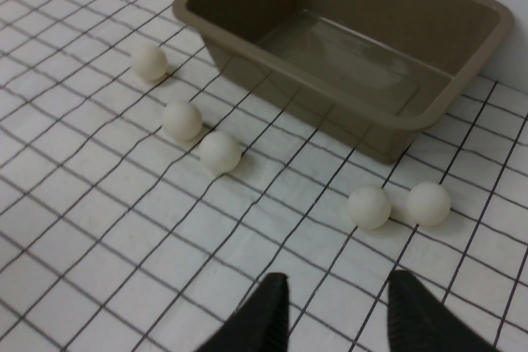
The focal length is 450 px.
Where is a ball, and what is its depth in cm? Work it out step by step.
Pixel: (367, 204)
Opposite edges: (362, 187), (376, 227)
Apparent span = sqrt((376 - 362)^2 + (227 - 187)^2) = 42 px
Physical span: about 3.7 cm
Distance from the camera = focal length * physical span / apparent span = 450 * 3.7 / 42 = 39.6 cm
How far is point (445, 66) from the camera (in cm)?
50.4
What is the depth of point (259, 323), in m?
0.088
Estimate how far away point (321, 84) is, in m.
0.385
